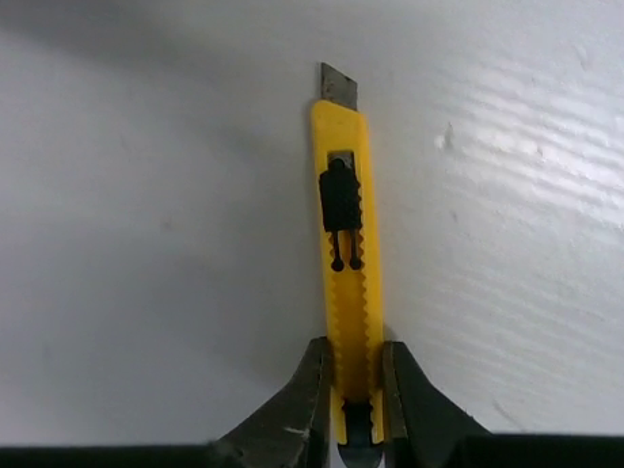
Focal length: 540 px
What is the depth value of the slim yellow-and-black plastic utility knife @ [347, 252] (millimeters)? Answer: 137 mm
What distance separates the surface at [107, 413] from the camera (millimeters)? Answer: 167 mm
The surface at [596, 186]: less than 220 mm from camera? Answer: yes
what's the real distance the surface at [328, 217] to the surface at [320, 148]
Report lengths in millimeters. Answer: 17 mm
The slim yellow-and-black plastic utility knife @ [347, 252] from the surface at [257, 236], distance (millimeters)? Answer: 27 mm
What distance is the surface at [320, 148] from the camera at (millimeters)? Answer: 134 mm
